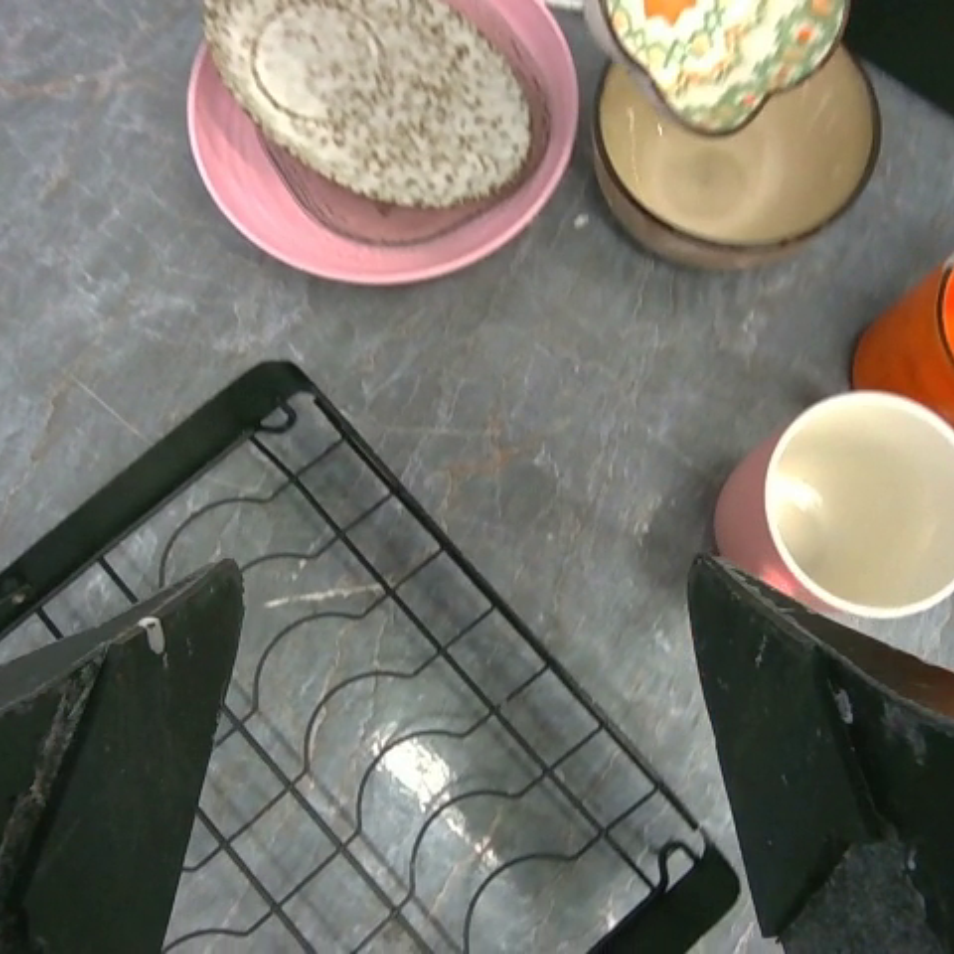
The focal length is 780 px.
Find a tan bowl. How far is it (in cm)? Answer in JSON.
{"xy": [736, 199], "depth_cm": 40.1}
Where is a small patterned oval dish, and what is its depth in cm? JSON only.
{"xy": [388, 94], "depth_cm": 39.8}
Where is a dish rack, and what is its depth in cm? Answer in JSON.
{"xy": [418, 786], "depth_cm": 36.1}
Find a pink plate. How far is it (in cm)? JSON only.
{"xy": [305, 219], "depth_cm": 39.0}
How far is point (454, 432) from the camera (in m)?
0.393
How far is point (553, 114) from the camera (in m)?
0.400
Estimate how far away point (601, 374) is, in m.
0.398
